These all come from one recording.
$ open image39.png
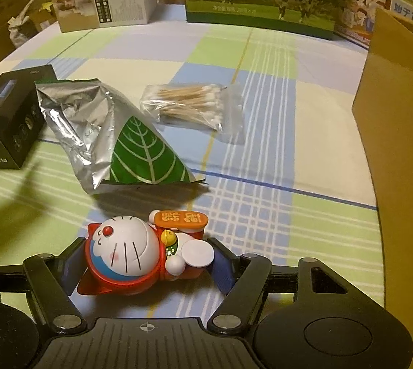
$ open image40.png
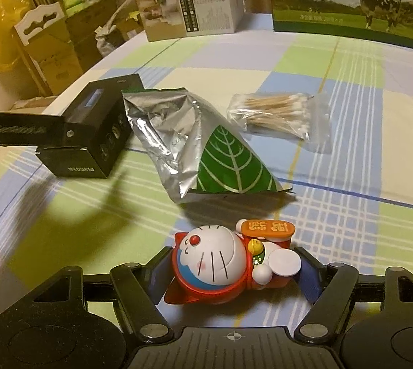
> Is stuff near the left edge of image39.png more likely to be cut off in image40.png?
no
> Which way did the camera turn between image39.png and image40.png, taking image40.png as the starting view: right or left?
right
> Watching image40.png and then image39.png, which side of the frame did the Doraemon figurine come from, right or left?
right
